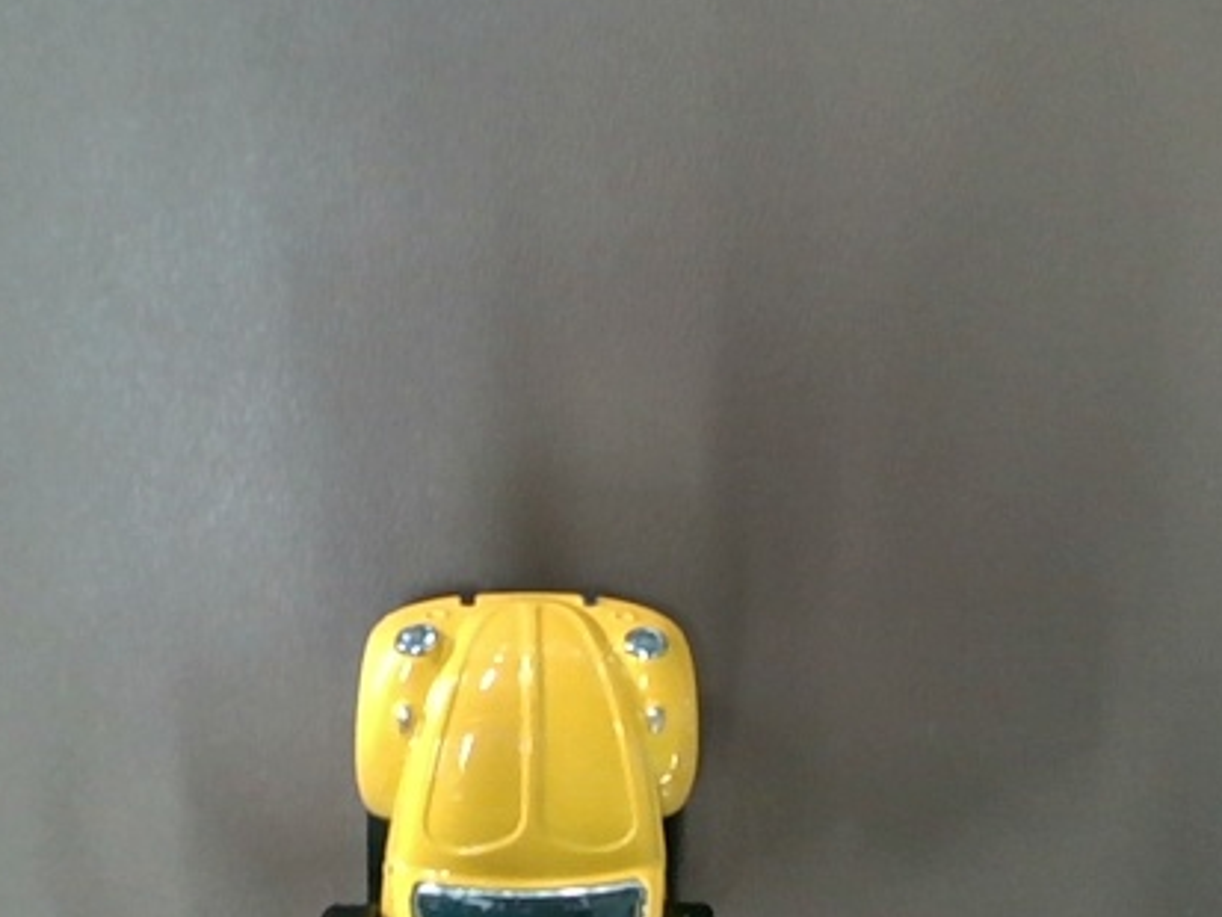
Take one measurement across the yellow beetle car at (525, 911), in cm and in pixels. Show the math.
True span ≈ 3.5 cm
Endpoints: (383, 911), (661, 911)
Apparent span = 661 - 383 = 278 px
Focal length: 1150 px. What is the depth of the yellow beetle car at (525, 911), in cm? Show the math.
Depth = focal length * true span / apparent span = 1150 * 3.5 / 278 = 14.5 cm
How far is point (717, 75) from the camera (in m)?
0.168
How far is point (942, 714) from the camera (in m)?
0.182
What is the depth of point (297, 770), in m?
0.176
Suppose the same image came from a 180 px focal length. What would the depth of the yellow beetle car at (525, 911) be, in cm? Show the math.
Depth = focal length * true span / apparent span = 180 * 3.5 / 278 = 2.3 cm
